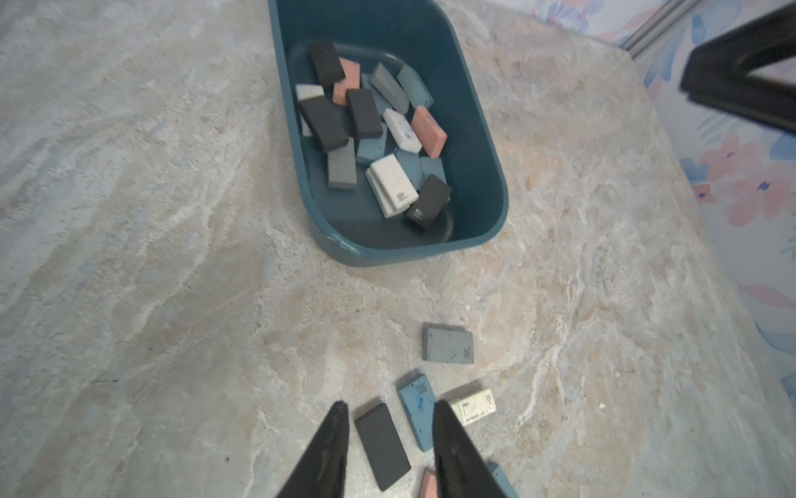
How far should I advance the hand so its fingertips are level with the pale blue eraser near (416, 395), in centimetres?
8.2 centimetres
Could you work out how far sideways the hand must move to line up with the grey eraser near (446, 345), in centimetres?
right by 4.5 centimetres
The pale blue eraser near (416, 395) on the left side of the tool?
no
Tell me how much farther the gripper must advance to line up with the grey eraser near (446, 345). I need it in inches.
4.5 inches
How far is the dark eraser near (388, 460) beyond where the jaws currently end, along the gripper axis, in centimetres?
5.0 centimetres
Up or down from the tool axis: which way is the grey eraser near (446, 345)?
down
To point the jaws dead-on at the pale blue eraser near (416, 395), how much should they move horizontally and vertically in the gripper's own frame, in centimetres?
right by 1.8 centimetres, down by 9.9 centimetres
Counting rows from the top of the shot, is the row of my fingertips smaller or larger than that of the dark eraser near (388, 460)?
smaller
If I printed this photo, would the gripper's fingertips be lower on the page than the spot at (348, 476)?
no
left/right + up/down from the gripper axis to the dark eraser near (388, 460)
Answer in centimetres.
left by 0.3 centimetres, down by 12.1 centimetres
